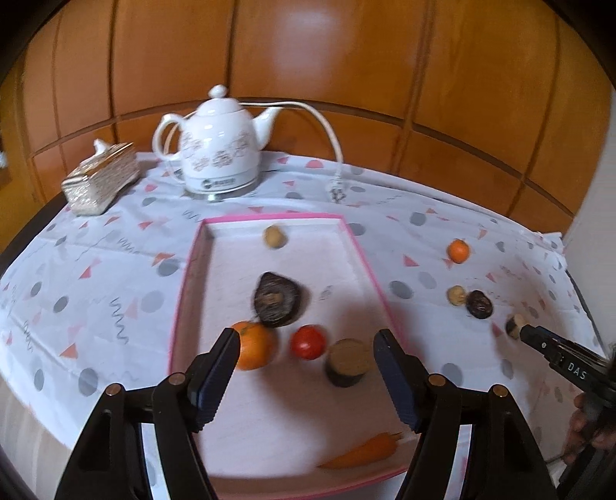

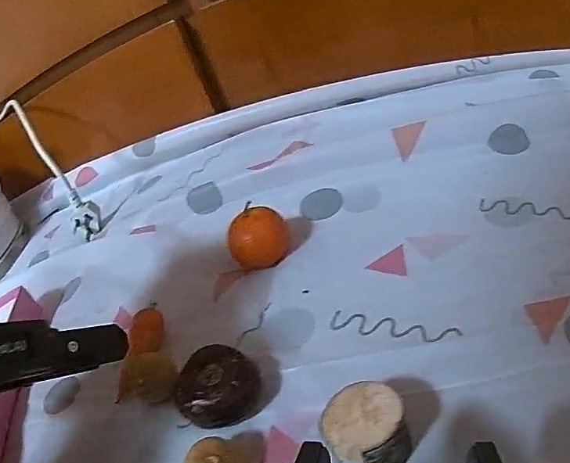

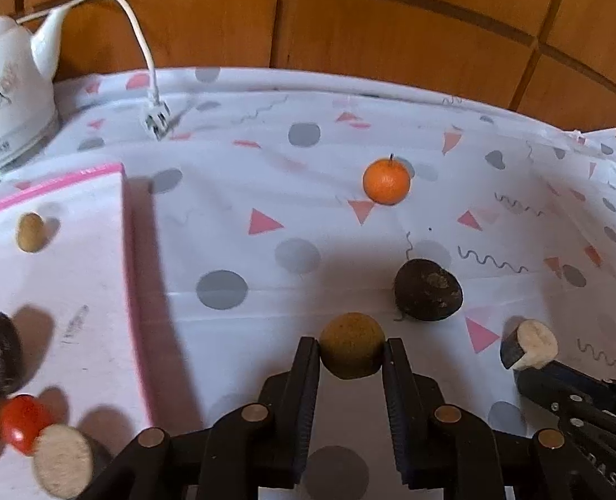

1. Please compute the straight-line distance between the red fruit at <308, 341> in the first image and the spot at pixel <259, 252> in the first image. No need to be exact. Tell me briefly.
approx 14 cm
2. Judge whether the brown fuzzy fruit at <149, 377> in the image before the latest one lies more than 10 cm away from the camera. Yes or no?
yes
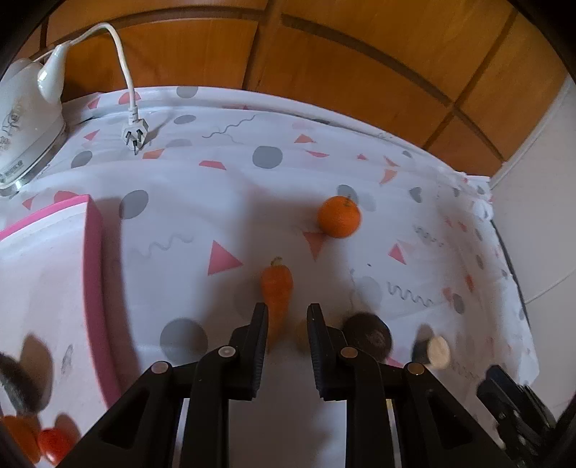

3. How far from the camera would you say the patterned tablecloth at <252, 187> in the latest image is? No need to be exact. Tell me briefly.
It's 20 cm away.
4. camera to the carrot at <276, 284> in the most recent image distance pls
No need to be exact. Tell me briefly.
Maybe 15 cm.
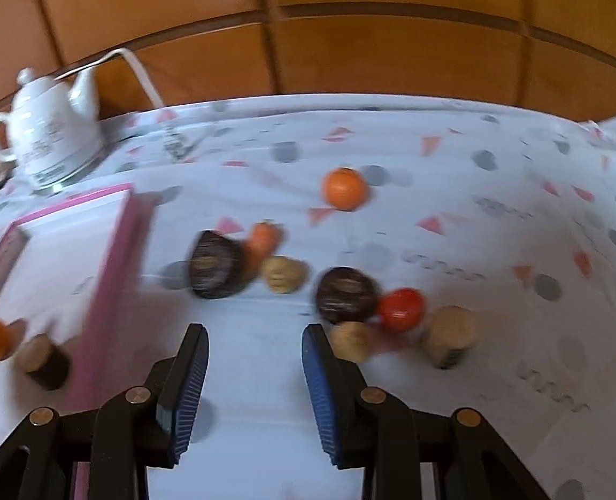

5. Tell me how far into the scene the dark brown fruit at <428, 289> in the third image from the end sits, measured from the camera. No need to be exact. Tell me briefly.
I'd say 20 cm.
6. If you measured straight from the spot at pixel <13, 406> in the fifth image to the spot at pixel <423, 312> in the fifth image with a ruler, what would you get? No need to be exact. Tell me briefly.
31 cm or so.
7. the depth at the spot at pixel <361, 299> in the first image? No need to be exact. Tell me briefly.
The depth is 25 cm.
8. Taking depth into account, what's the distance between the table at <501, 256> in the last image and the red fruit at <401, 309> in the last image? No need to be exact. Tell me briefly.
Approximately 13 cm.
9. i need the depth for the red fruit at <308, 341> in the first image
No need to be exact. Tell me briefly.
It's 18 cm away.
